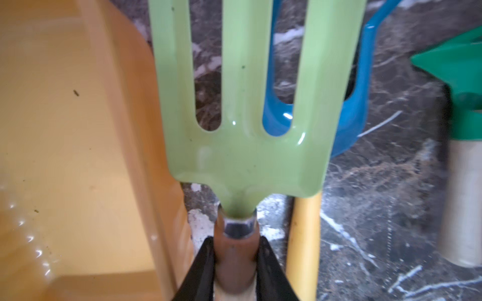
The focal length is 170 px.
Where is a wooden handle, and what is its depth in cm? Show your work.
Pixel: (303, 243)
Opposite edges: (288, 245), (319, 247)
Size in pixels = √((319 − 288)² + (247 − 245)²) = 31 px
Real size ≈ 2.3 cm
Distance from the camera = focal length × real size / size in pixels = 170 × 2.3 / 31 = 12.6 cm
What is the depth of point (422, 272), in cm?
15.5
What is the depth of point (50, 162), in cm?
13.1
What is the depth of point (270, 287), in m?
0.06
